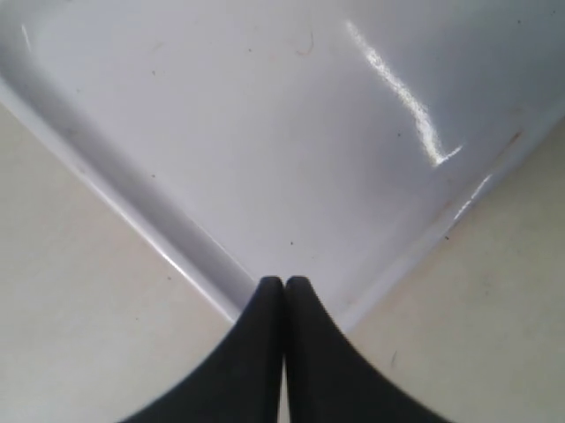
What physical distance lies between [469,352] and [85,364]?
16.2 centimetres

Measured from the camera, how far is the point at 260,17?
0.584 ft

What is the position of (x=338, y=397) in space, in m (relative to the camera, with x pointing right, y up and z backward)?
(0.008, -0.030, -0.065)

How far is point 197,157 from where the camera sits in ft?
0.592

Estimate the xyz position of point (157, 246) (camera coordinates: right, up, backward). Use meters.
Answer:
(-0.050, -0.022, -0.177)

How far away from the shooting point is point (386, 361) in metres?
0.187

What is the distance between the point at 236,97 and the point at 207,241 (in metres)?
0.061

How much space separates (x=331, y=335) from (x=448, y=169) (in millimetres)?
120

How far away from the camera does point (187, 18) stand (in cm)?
17.9

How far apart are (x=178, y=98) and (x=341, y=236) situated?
89 millimetres

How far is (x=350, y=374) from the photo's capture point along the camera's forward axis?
7.2 centimetres

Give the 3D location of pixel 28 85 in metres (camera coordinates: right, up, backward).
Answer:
(-0.100, 0.043, -0.174)

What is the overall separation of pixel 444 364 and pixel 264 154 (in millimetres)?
118

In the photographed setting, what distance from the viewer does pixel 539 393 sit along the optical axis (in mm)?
190

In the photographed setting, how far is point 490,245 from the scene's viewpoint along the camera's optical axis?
18.7 centimetres

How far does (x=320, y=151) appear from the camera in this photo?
0.182 meters

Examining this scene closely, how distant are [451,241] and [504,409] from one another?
0.077 meters

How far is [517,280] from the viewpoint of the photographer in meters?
0.188
